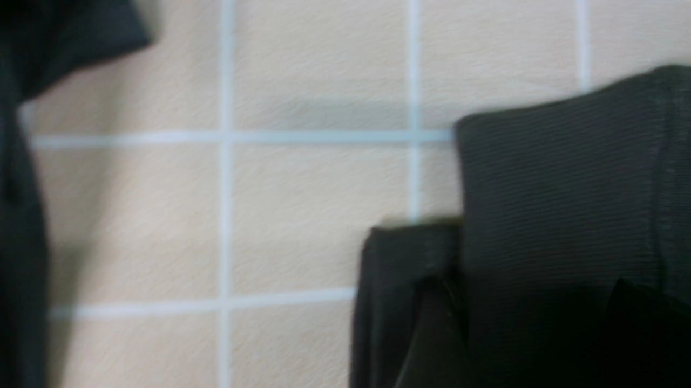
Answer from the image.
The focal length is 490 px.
1. Checking: how far is point (95, 171) from my camera right now?
around 109 mm
2. Need depth of point (523, 368) from the camera.
around 116 mm
3. So how far away from us is point (89, 290) in this picture?
around 108 mm
4. I need to know if point (175, 261) is closer than 200 mm to the camera.
yes
5. Point (264, 207) from point (638, 59), distance?
around 104 mm
6. I'd like the distance from the camera to point (130, 29).
around 109 mm
7. Range to point (638, 59)?
around 128 mm
8. Quick one: depth of point (264, 207)?
around 114 mm
